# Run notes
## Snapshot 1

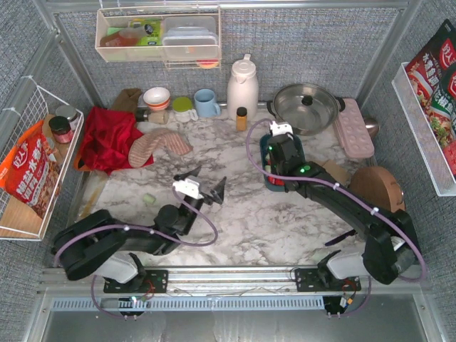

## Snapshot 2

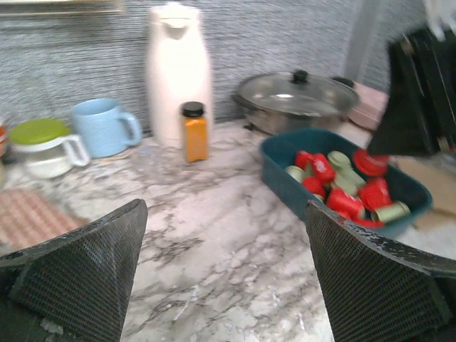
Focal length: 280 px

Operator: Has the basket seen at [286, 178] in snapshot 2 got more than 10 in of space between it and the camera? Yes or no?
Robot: Yes
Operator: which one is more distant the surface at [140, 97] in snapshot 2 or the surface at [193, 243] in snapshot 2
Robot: The surface at [140, 97] in snapshot 2
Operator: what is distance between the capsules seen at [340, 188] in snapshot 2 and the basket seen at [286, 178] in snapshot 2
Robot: 3.3 in
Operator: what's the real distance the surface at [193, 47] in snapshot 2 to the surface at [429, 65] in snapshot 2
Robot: 14.6 in
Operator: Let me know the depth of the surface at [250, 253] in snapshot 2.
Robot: 14.4 in
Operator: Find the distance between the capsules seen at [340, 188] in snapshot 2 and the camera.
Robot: 16.2 in
